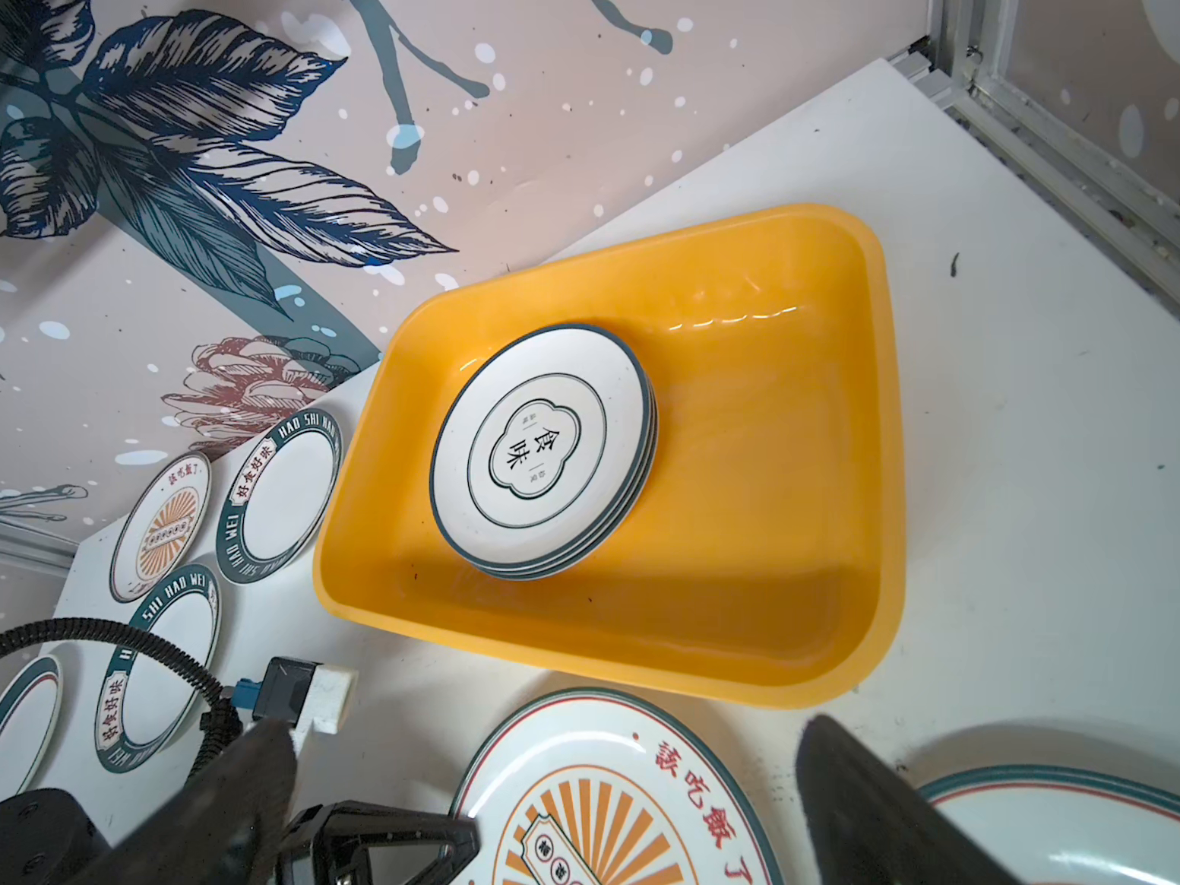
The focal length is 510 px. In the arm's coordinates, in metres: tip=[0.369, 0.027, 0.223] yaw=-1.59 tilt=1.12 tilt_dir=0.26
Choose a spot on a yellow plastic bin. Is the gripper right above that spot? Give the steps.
Yellow plastic bin: pixel (738, 597)
Going straight down, the gripper lands at: (758, 775)
Gap right in the image ≈ 0.010 m (as if seen from straight overhead; perspective puts the point's pixel left of the landing spot)
Gap up in the image ≈ 0.078 m
Image right, in the arm's axes = (cos(yaw), sin(yaw)) = (cos(-1.59), sin(-1.59)) = (-0.019, -1.000)
Image up, in the arm's axes = (-sin(yaw), cos(yaw)) = (1.000, -0.019)
Move = gap right × image right + gap up × image up = 0.010 × (-0.019, -1.000) + 0.078 × (1.000, -0.019) = (0.078, -0.011) m
New position = tip + move = (0.369, 0.027) + (0.078, -0.011) = (0.447, 0.016) m
Length of the move = √(0.078² + (-0.011)²) = 0.079 m
Lined up (within 0.02 m)? 0.079 ≥ 0.02, so no
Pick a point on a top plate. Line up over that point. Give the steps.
Top plate: pixel (541, 442)
Going straight down, the gripper lands at: (758, 775)
Gap right in the image ≈ -0.100 m
Gap up in the image ≈ 0.195 m
Image right, in the arm's axes = (cos(yaw), sin(yaw)) = (cos(-1.59), sin(-1.59)) = (-0.019, -1.000)
Image up, in the arm's axes = (-sin(yaw), cos(yaw)) = (1.000, -0.019)
Move = gap right × image right + gap up × image up = -0.100 × (-0.019, -1.000) + 0.195 × (1.000, -0.019) = (0.197, 0.096) m
New position = tip + move = (0.369, 0.027) + (0.197, 0.096) = (0.566, 0.123) m
Length of the move = √(0.197² + 0.096²) = 0.219 m
Lined up before the move (within 0.02 m)? 0.219 ≥ 0.02, so no
